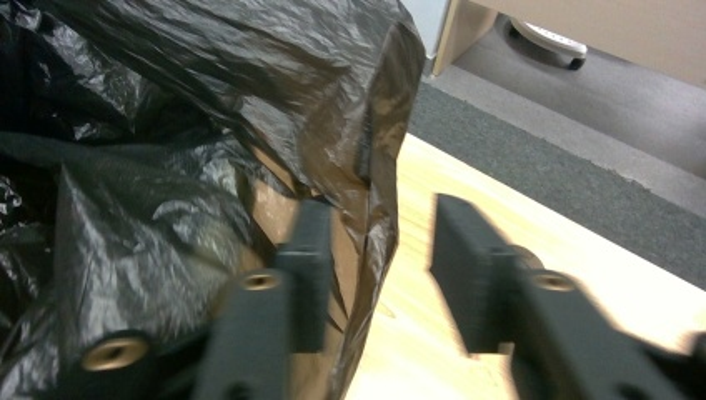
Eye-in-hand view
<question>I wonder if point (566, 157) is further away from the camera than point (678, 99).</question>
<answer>No.</answer>
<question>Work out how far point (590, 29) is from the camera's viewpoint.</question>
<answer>1.11 m.</answer>
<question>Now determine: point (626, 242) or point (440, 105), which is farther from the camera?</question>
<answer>Point (440, 105).</answer>
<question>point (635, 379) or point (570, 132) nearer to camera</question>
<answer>Point (635, 379).</answer>
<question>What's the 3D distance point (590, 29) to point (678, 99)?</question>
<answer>0.79 m.</answer>
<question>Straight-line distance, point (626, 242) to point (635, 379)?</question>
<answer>1.29 m.</answer>
